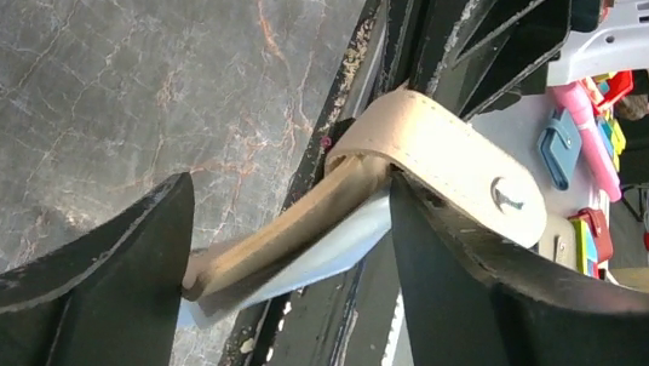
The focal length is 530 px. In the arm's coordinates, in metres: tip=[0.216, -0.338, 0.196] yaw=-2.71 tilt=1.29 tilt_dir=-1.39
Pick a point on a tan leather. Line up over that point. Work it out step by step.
Tan leather: at (406, 133)
Going straight down, the gripper lands at: (292, 183)
Error right in the image ~ 0.000 m
Error up in the image ~ 0.004 m
Image right, in the arm's axes = (cos(yaw), sin(yaw)) = (cos(-2.71), sin(-2.71)) = (-0.908, -0.418)
Image up, in the arm's axes = (-sin(yaw), cos(yaw)) = (0.418, -0.908)
Move = error right * image right + error up * image up = 0.000 * (-0.908, -0.418) + 0.004 * (0.418, -0.908) = (0.002, -0.004) m
Goal = tip + move = (0.216, -0.338) + (0.002, -0.004) = (0.218, -0.342) m
Distance to move = sqrt(0.002**2 + (-0.004)**2) = 0.004 m
Already lined up (within 0.02 m)? 0.004 < 0.02, so yes
